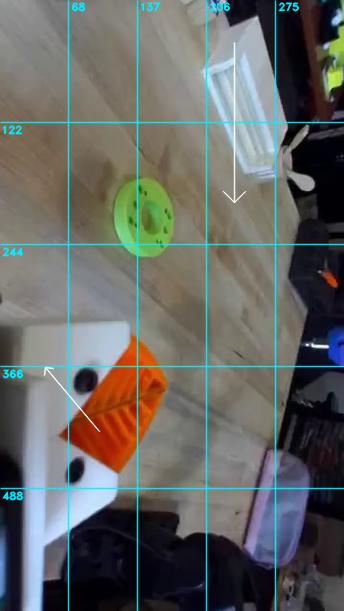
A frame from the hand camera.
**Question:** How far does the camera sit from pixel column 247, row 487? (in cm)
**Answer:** 73.7 centimeters.

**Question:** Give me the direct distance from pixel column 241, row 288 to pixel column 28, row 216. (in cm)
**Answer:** 43.6 centimeters.

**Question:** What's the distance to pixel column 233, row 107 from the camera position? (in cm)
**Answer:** 54.3 centimeters.

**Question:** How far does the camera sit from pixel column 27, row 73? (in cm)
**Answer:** 29.7 centimeters.

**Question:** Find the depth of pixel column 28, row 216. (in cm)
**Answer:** 30.7 centimeters.

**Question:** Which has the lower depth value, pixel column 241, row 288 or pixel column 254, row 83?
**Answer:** Pixel column 254, row 83.

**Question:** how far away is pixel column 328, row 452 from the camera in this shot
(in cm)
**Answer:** 167.2 centimeters.

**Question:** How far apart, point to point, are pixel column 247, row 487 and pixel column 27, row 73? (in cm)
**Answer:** 78.8 centimeters.

